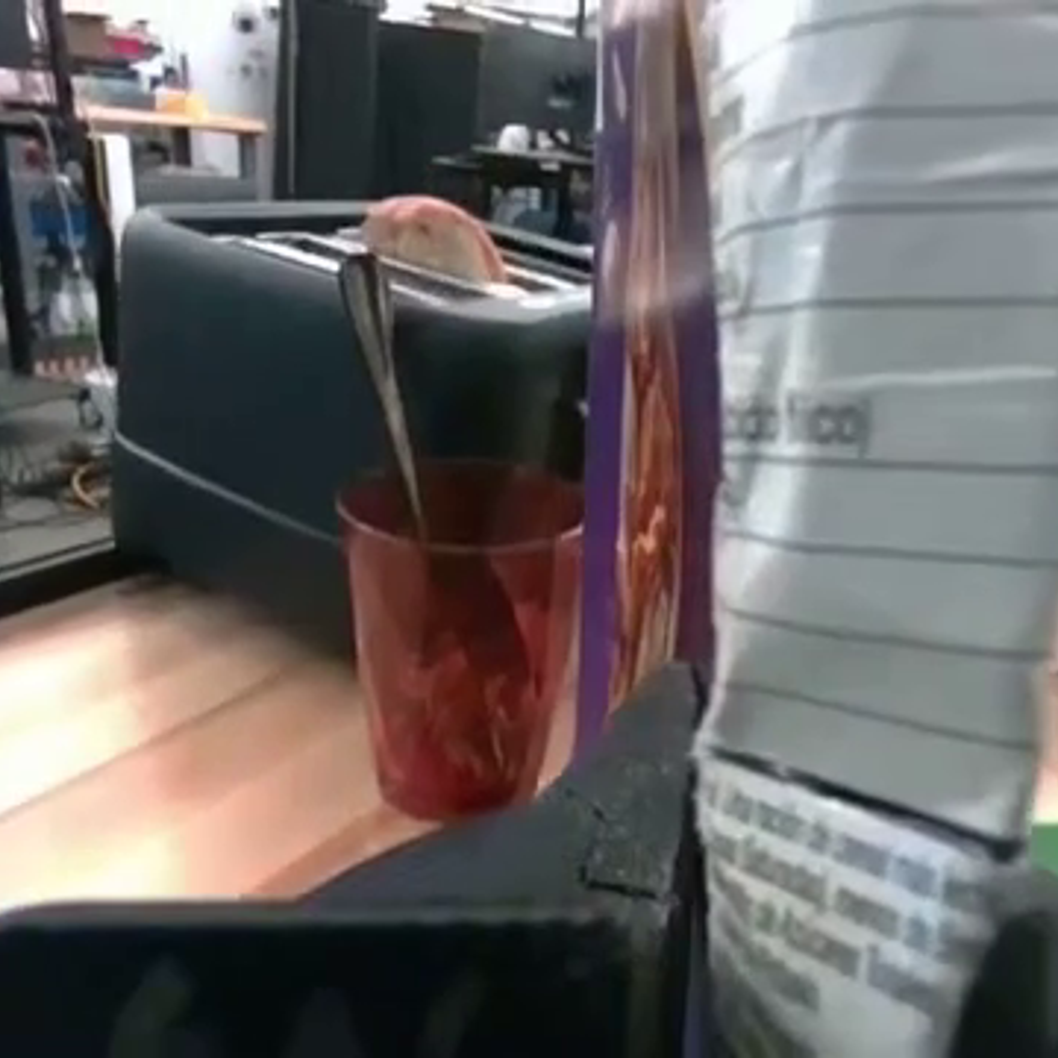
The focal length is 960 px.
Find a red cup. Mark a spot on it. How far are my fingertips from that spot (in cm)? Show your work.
Where the fingertips would meet: at (705, 704), depth ~ 11.0 cm
Red cup: at (462, 598), depth ~ 30.4 cm
Forward = object depth - fingertip depth = 30.4 - 11.0 = 19.4 cm
Right of the fingertips ~ -5.9 cm
Down from the fingertips ~ 0.0 cm
Distance = sqrt(forward**2 + right**2 + down**2) = sqrt(19.4**2 + (-5.9)**2 + 0.0**2) = 20.3 cm
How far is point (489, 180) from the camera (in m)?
4.693
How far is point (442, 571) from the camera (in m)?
0.299
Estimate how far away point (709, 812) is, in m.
0.068
